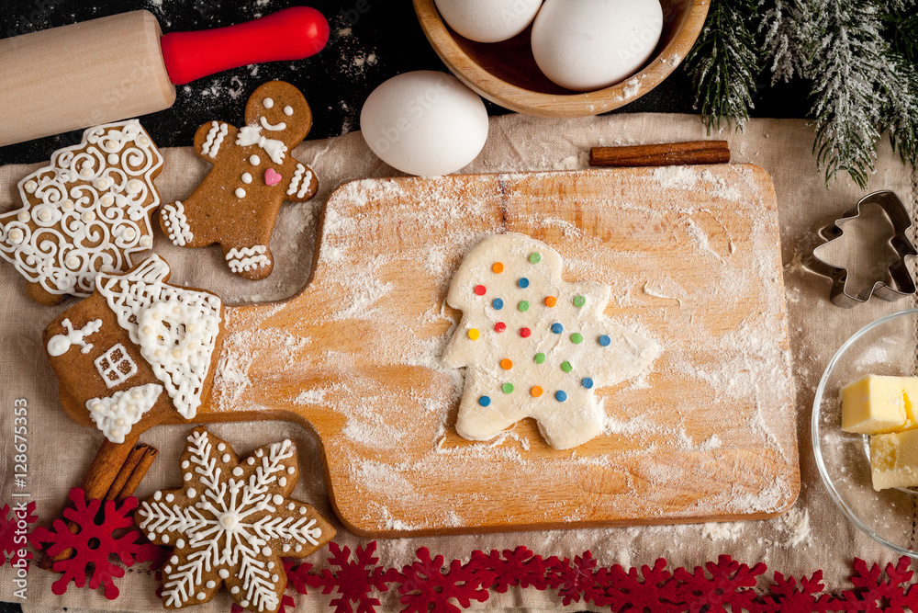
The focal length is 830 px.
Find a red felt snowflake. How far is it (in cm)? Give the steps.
Pixel: (95, 543)
Opposite edges: (35, 541), (158, 547)
Size in the image = √((158 - 35)² + (547 - 541)²) = 123 px
True size ≈ 6.0 cm
Depth = focal length · true size / size in the image = 830 · 6.0 / 123 = 40.5 cm
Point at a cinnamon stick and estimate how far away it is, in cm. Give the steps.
Pixel: (663, 153)
Opposite edges: (589, 157), (729, 152)
Size in the image = √((729 - 589)² + (157 - 152)²) = 140 px
True size ≈ 7.1 cm
Depth = focal length · true size / size in the image = 830 · 7.1 / 140 = 42.1 cm
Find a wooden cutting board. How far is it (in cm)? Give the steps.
Pixel: (515, 478)
Opposite edges: (217, 372), (786, 345)
Size in the image = √((786 - 217)² + (372 - 345)²) = 570 px
True size ≈ 27.8 cm
Depth = focal length · true size / size in the image = 830 · 27.8 / 570 = 40.5 cm
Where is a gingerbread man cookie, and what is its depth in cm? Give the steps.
Pixel: (246, 180)
Opposite edges: (204, 246), (292, 86)
Size in the image = √((292 - 204)² + (246 - 86)²) = 183 px
True size ≈ 9.2 cm
Depth = focal length · true size / size in the image = 830 · 9.2 / 183 = 41.7 cm
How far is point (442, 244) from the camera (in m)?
0.409
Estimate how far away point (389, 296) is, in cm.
40.6
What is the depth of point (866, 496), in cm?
40.2
